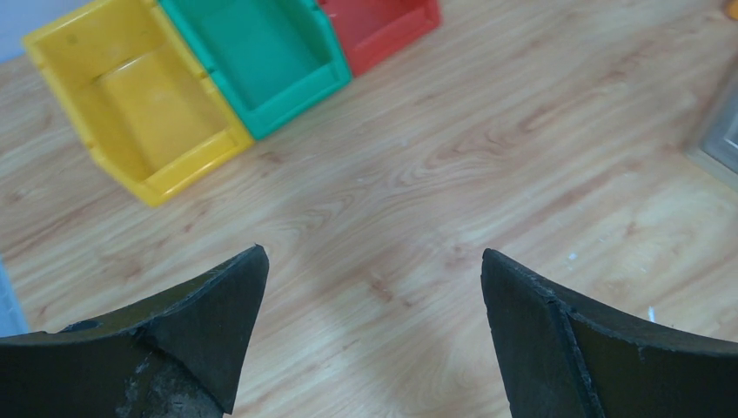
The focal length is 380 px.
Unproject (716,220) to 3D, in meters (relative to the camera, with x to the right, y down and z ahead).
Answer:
(0.383, 0.009, 0.417)

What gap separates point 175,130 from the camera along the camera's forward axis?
0.41 meters

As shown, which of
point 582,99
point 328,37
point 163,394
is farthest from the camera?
point 582,99

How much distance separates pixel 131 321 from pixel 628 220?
47.2cm

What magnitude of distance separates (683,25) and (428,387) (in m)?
0.53

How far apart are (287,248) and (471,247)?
0.637ft

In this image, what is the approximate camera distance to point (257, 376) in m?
0.37

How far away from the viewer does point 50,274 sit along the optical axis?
0.38 metres

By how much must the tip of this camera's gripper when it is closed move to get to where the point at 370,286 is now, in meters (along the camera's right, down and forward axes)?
(-0.004, 0.059, 0.241)

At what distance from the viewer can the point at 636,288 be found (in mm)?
401

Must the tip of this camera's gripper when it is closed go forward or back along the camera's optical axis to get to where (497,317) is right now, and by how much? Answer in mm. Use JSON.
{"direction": "back", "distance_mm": 20}

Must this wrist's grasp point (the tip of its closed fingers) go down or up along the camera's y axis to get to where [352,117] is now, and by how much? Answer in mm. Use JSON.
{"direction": "up", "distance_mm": 124}

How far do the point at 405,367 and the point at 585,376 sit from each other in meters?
0.33

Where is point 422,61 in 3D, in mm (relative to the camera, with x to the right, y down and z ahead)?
(54, -175, 436)

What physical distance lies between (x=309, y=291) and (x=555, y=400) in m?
0.32

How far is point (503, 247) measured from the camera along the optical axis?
1.321 feet

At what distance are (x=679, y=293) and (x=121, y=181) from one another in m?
0.57

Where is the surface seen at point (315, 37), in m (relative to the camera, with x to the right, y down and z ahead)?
(-0.061, -0.178, 0.381)

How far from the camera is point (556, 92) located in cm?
43.6

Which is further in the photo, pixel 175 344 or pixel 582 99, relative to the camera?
pixel 582 99

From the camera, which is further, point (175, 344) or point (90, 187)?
point (90, 187)

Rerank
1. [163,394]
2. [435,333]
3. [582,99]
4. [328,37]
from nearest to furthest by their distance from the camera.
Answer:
1. [163,394]
2. [328,37]
3. [435,333]
4. [582,99]

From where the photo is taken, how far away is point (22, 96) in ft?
1.34

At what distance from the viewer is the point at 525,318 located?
0.11 meters

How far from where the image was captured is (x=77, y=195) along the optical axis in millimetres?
394

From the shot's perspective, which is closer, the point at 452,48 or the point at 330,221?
the point at 330,221

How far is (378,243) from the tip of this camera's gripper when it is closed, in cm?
24.9
